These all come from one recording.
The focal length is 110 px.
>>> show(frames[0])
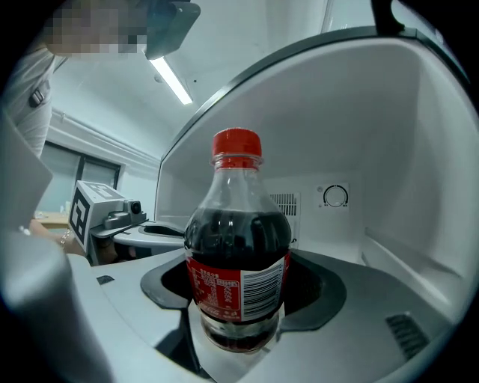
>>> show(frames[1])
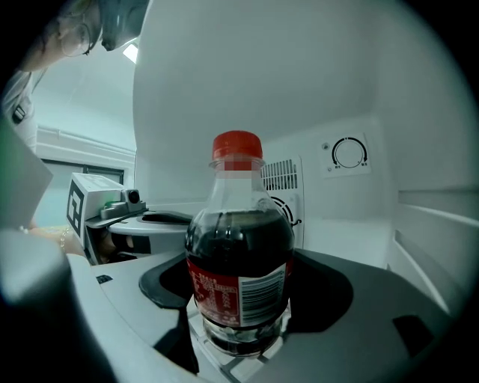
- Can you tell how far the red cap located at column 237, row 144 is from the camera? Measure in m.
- Roughly 0.09 metres
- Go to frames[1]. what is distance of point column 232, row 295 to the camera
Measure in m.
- Roughly 0.06 metres
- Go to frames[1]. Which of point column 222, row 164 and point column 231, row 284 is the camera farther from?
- Point column 222, row 164
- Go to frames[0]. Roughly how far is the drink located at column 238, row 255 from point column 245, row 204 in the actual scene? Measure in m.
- Roughly 0.03 metres
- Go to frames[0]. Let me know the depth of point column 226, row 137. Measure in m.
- Roughly 0.08 metres
